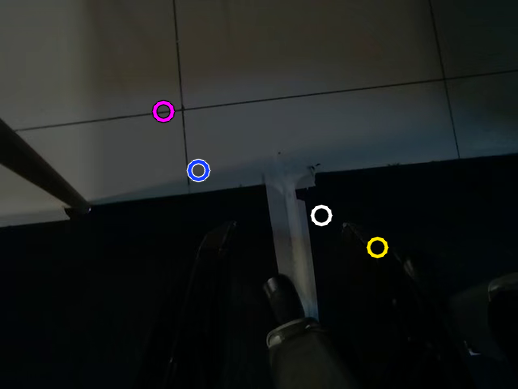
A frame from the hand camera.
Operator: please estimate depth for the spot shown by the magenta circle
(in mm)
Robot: 735
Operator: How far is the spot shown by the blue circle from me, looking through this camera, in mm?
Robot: 709
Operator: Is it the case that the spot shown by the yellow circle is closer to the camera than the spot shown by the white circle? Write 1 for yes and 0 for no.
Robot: 1
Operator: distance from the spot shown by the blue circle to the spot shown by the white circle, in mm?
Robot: 276
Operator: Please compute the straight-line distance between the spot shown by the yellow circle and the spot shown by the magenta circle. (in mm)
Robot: 721
